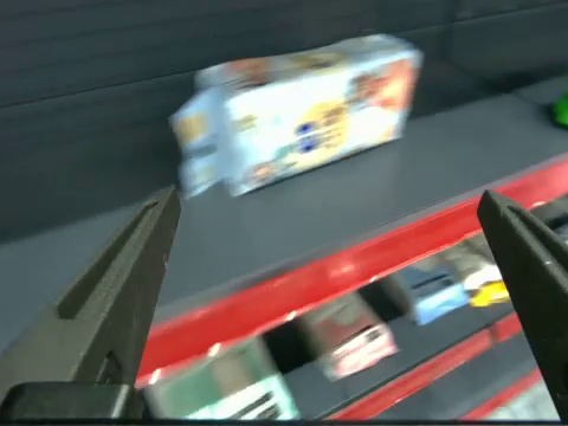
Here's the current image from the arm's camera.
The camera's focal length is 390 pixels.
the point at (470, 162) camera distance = 414 millimeters
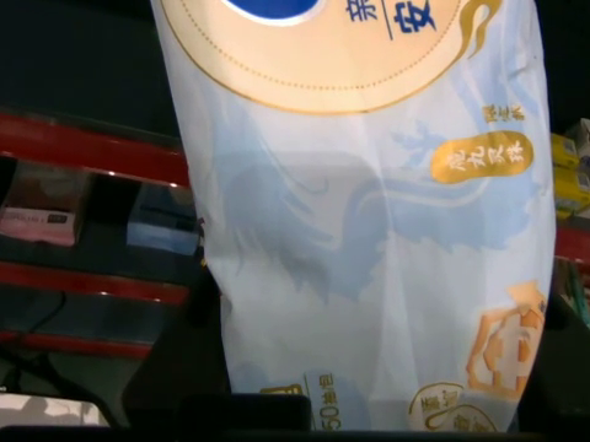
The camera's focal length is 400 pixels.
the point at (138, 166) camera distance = 375 millimeters
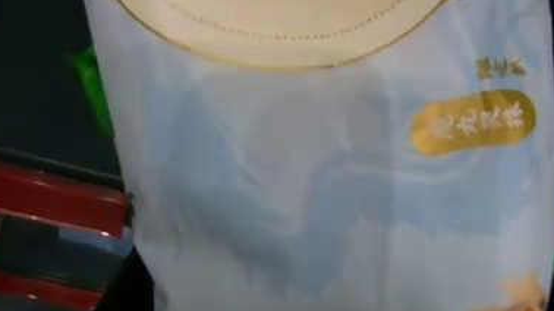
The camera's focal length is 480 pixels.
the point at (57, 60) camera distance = 338 millimeters
